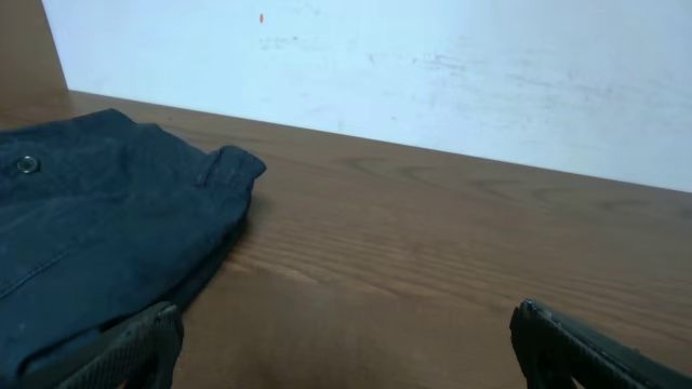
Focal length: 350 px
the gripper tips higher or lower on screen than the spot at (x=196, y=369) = higher
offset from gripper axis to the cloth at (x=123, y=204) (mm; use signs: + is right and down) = [-172, 52]
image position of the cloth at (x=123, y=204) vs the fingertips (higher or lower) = higher
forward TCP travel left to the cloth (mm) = 166
